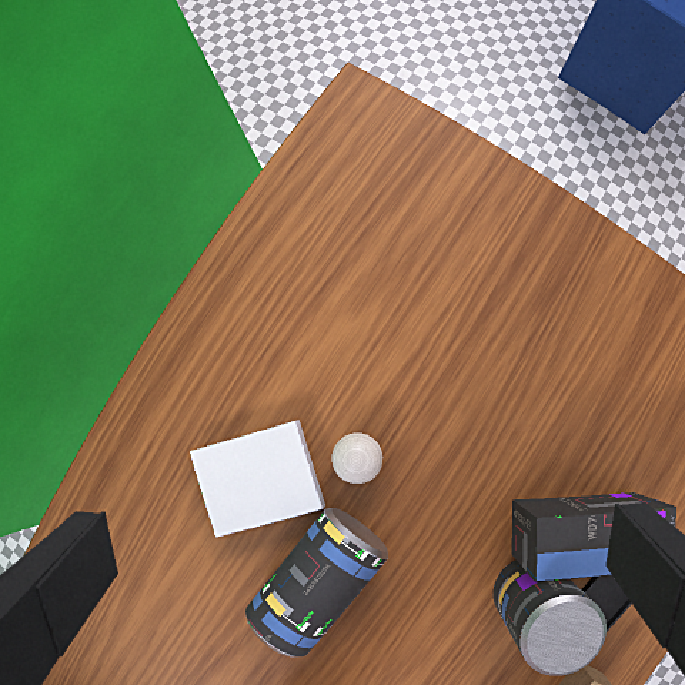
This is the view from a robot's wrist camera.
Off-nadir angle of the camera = 8 degrees
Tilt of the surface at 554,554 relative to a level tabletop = 0 degrees
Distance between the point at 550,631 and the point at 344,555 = 17cm
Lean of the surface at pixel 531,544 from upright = 2 degrees
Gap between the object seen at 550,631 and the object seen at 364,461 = 14cm
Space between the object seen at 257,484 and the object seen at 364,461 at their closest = 2cm
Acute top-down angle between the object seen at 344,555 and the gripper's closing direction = 51 degrees
